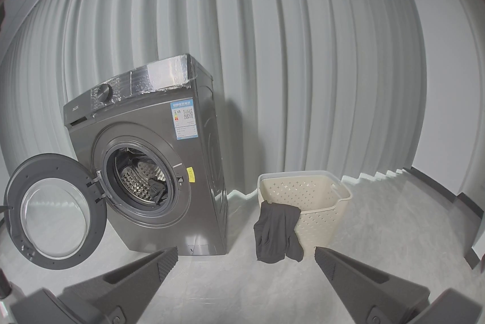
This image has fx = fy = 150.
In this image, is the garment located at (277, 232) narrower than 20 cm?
Yes.
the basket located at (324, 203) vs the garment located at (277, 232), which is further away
basket
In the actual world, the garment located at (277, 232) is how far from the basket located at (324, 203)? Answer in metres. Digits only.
0.394
